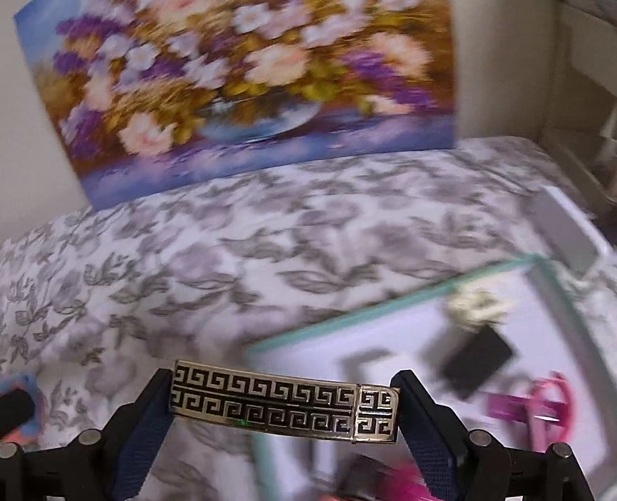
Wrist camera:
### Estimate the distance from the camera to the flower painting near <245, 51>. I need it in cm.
32.9 centimeters, roughly.

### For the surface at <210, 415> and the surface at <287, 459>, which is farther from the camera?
The surface at <287, 459> is further.

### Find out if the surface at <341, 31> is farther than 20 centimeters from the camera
yes

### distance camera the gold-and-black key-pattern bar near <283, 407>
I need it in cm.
Somewhere near 9.4 centimeters.

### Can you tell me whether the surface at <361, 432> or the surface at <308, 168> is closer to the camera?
The surface at <361, 432> is closer to the camera.

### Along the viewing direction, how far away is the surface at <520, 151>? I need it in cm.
41.9 centimeters or so.

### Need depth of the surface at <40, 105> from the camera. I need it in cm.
Roughly 33.7 centimeters from the viewpoint.

